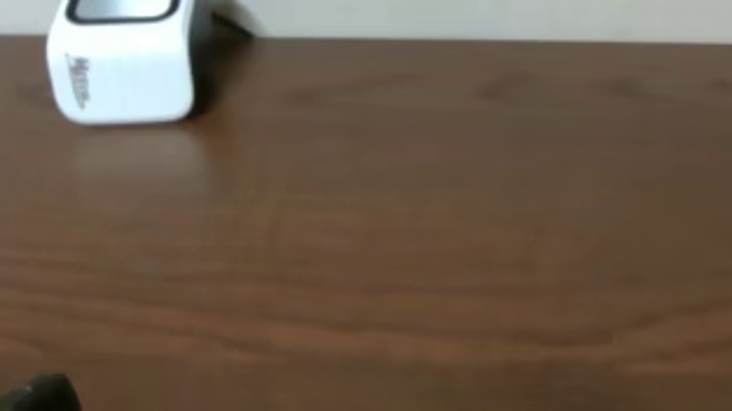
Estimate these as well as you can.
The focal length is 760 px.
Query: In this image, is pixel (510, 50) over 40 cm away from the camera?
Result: Yes.
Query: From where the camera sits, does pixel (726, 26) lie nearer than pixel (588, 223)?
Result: No.
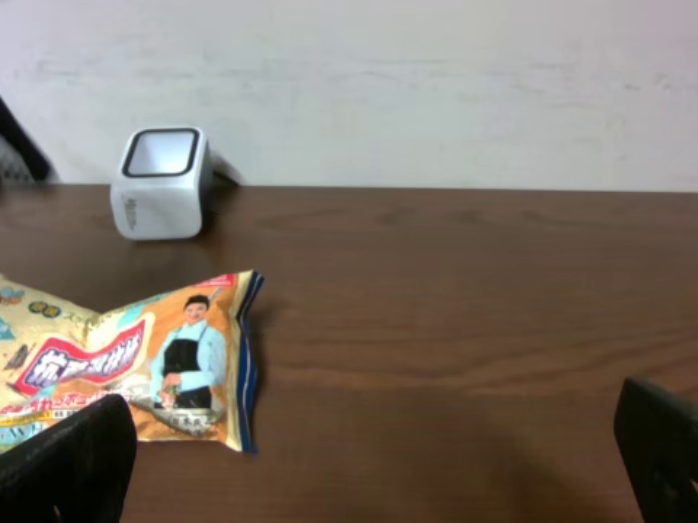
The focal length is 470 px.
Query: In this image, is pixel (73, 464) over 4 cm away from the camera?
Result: Yes.
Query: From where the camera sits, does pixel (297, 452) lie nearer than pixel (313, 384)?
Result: Yes.
